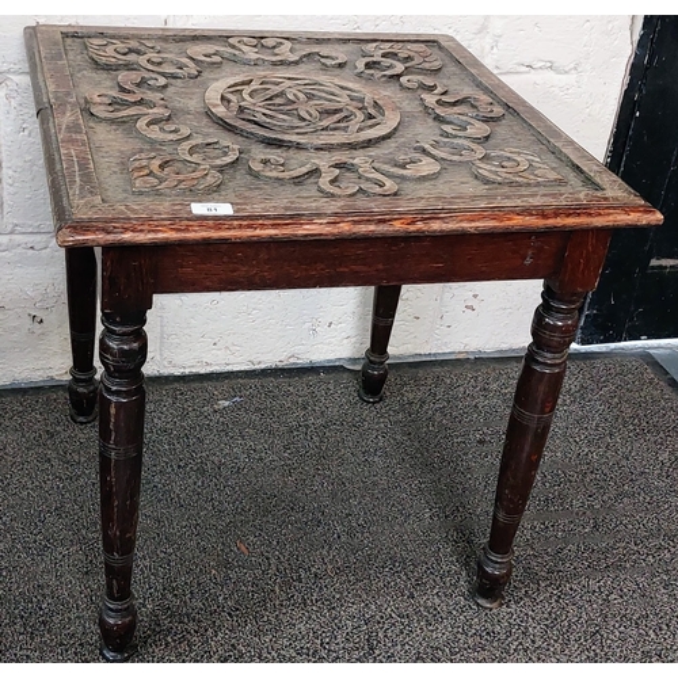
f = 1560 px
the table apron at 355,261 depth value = 1.61 metres
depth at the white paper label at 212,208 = 1.54 metres
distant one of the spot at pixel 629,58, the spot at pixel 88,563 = the spot at pixel 629,58
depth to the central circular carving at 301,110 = 1.78 metres
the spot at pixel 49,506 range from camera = 2.02 metres
